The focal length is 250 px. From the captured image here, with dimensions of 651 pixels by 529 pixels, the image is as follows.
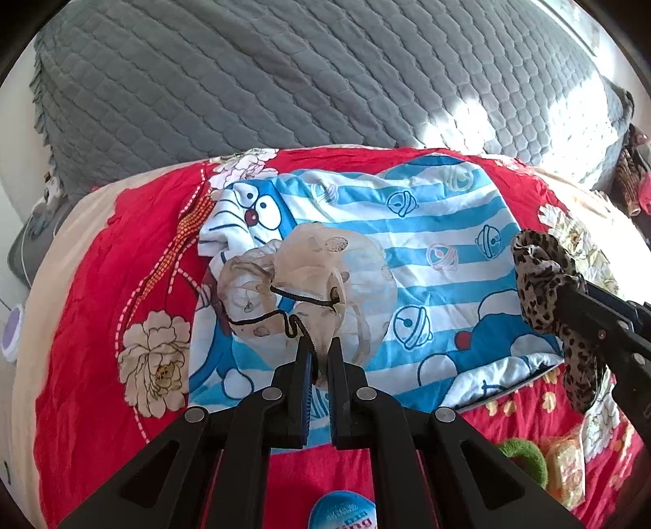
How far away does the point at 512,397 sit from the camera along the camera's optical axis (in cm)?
15.8

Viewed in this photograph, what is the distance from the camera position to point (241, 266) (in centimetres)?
13.6

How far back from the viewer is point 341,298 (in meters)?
0.115

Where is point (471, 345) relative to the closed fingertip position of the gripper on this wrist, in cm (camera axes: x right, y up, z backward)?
(13.4, -2.5, -5.8)

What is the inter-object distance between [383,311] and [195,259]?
0.154 metres

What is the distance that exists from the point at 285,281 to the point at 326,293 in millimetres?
23

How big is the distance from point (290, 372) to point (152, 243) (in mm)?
196

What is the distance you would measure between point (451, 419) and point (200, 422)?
0.250 ft

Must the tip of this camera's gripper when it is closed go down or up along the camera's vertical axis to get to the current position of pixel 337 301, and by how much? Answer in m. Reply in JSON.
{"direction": "up", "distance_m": 0.024}

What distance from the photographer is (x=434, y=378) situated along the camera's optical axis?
177mm

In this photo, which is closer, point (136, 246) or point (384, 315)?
point (384, 315)

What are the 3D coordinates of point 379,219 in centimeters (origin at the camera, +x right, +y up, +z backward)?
(5.5, 5.6, -23.0)

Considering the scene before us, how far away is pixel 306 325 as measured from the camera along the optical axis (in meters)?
0.115

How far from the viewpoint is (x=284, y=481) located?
13.0 centimetres

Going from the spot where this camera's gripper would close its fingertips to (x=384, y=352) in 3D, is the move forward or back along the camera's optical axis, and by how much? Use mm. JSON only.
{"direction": "forward", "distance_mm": 62}

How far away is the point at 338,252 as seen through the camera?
125mm

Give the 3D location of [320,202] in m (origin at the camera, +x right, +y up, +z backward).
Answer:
(-0.001, 0.068, -0.216)

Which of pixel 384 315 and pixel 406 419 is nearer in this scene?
pixel 406 419

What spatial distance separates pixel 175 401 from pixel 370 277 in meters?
0.164

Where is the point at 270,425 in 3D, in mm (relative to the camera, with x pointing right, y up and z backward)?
(-16, -45, -67)

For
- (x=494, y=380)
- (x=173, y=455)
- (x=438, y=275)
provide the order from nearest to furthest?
(x=173, y=455), (x=494, y=380), (x=438, y=275)

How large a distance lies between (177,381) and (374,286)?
0.157 meters

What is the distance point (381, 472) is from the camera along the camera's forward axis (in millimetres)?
47

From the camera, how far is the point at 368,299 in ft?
0.400

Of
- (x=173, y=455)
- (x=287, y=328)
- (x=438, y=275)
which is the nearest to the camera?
(x=173, y=455)

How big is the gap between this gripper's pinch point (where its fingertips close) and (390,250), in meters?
0.129

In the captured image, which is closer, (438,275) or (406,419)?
(406,419)
